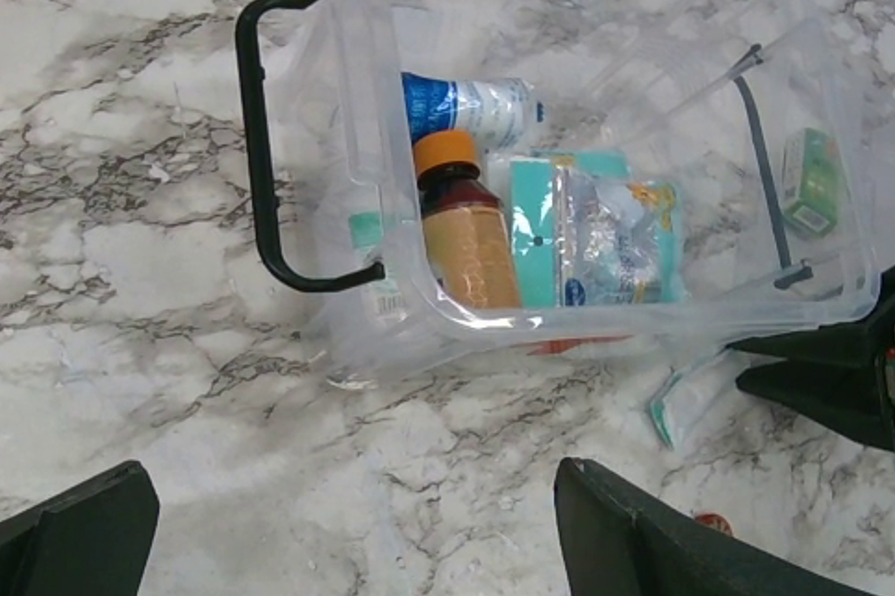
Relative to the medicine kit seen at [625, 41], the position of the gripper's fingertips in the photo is lower.
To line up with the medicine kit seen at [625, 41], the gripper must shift right.
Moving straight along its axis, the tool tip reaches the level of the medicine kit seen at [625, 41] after 358mm.
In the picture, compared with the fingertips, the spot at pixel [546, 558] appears lower.
